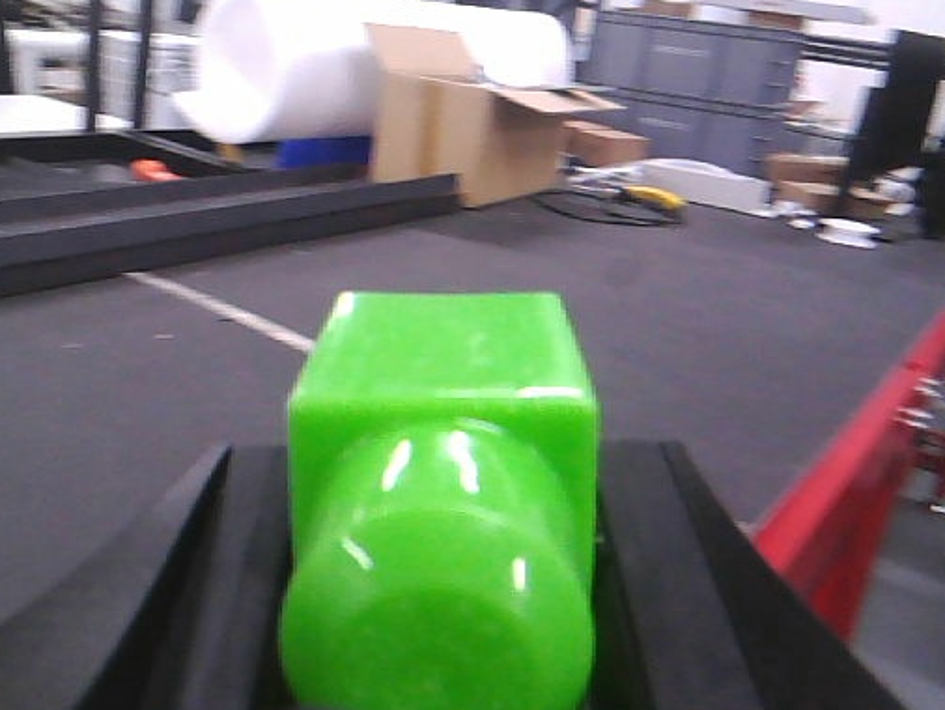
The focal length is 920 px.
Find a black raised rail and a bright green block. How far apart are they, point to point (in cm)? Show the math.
Black raised rail: pixel (135, 227), depth: about 123.6 cm
Bright green block: pixel (441, 432), depth: about 9.7 cm
Gap in the image plane: about 39.2 cm
Depth gap = 123.6 - 9.7 = 113.9 cm
Straight-line distance = sqrt(gap in the image plane^2 + depth gap^2) = sqrt(39.2^2 + 113.9^2) = 120.5 cm
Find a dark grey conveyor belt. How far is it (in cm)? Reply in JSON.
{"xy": [42, 415], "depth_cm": 86.2}
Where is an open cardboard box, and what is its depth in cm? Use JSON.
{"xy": [469, 135], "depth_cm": 180.7}
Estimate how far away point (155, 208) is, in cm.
150.4
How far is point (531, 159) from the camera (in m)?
2.006
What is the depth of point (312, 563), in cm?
8.8
